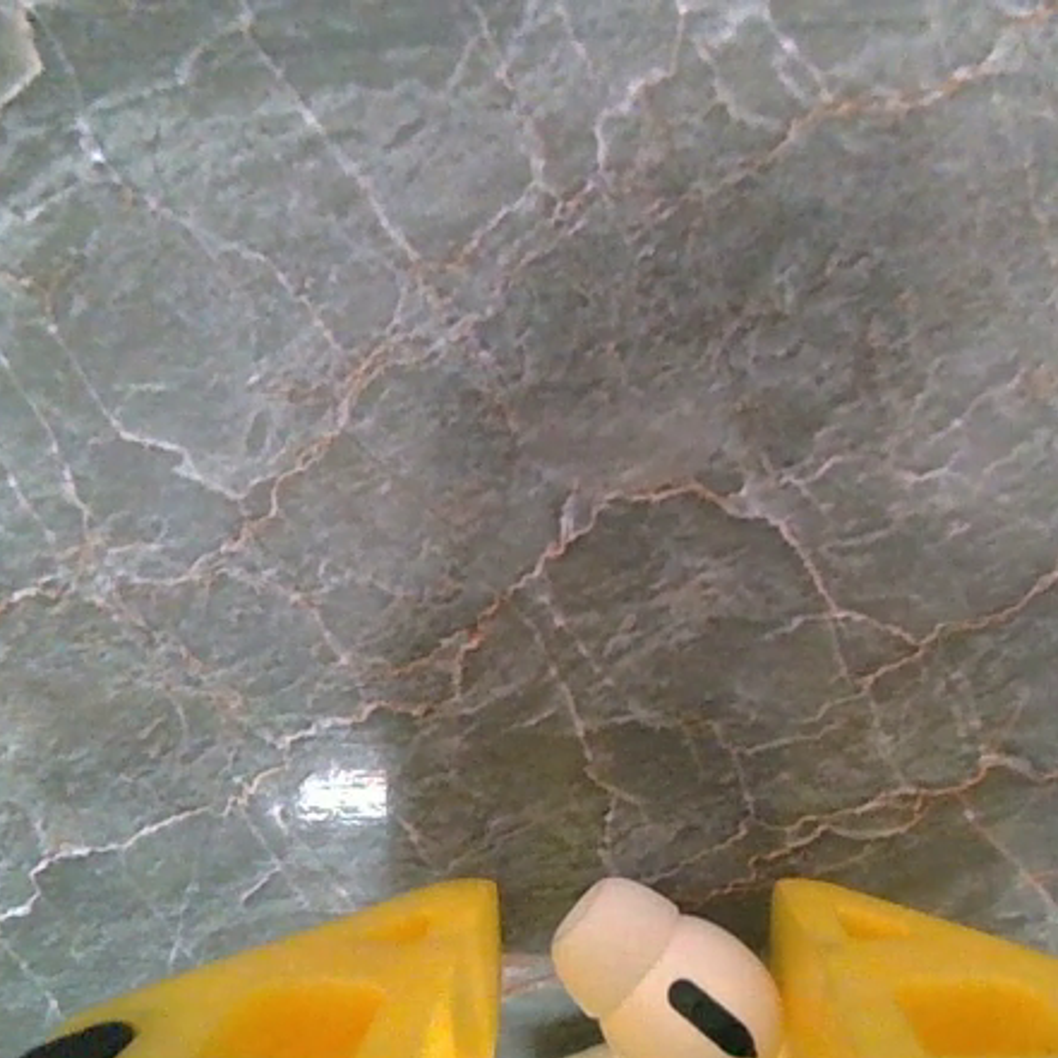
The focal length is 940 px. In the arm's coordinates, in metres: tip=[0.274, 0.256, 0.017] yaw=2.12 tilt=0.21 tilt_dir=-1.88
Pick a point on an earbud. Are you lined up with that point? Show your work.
Earbud: pixel (682, 996)
Going straight down, the gripper lands at: (634, 920)
Gap right in the image: about 0.005 m
Gap up in the image: about -0.001 m
Image right, in the arm's axes = (cos(yaw), sin(yaw)) = (cos(2.12), sin(2.12)) = (-0.522, 0.853)
Image up, in the arm's axes = (-sin(yaw), cos(yaw)) = (-0.853, -0.522)
Move = gap right * image right + gap up * image up = 0.005 * (-0.522, 0.853) + (-0.001) * (-0.853, -0.522) = (-0.002, 0.005) m
Target = tip + move = (0.274, 0.256) + (-0.002, 0.005) = (0.272, 0.261) m
Length of the move = sqrt((-0.002)^2 + 0.005^2) = 0.005 m
Lined up (within 0.02 m)? 0.005 < 0.02, so yes
